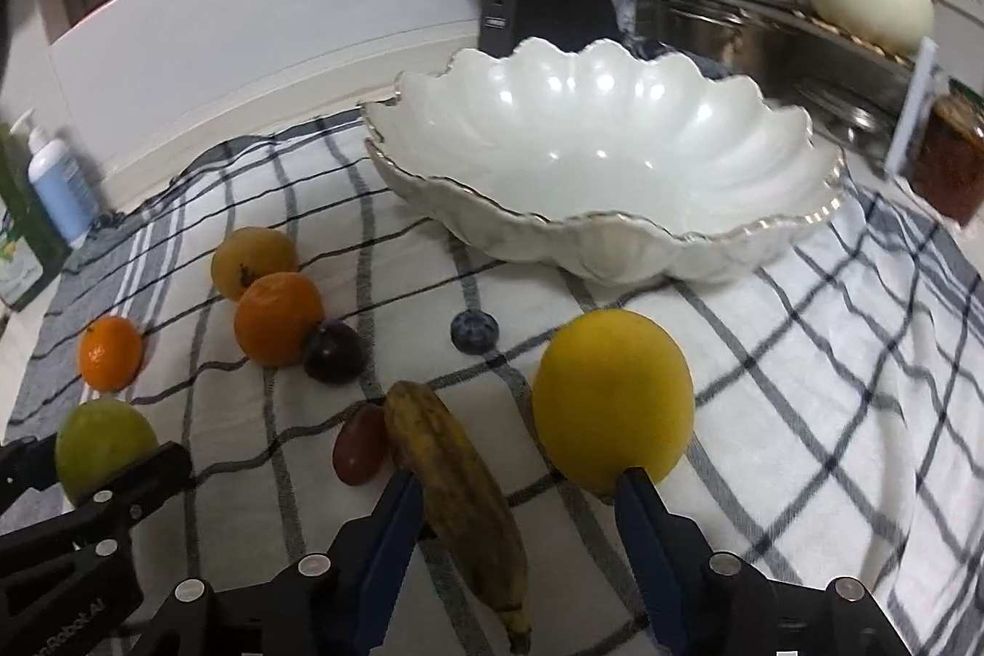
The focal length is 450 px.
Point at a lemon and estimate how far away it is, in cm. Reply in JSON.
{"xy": [613, 383], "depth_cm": 11.8}
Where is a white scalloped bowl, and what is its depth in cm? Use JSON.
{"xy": [613, 167], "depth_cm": 28.6}
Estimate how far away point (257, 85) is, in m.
0.378
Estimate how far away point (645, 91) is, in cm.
30.6
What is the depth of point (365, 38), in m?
0.406
